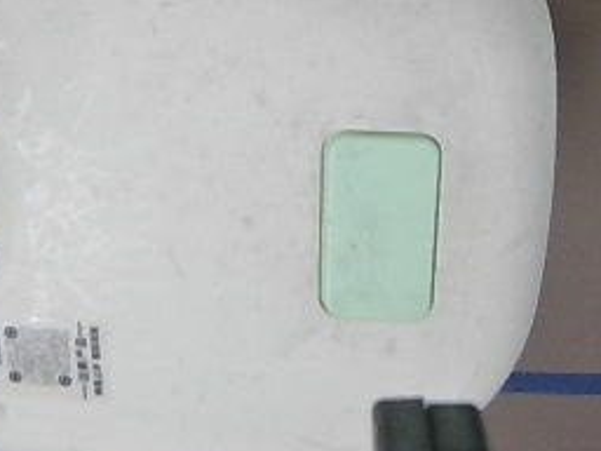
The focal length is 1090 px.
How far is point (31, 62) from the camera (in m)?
0.236
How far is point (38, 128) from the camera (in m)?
0.240
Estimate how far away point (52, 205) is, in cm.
24.5
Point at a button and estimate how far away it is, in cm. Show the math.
Location: (381, 221)
Edges: (321, 224), (438, 228)
Size in pixels = sqrt((438 - 321)**2 + (228 - 224)**2) = 117 px
True size ~ 2.6 cm
Distance = focal length * true size / size in pixels = 1090 * 2.6 / 117 = 24.2 cm
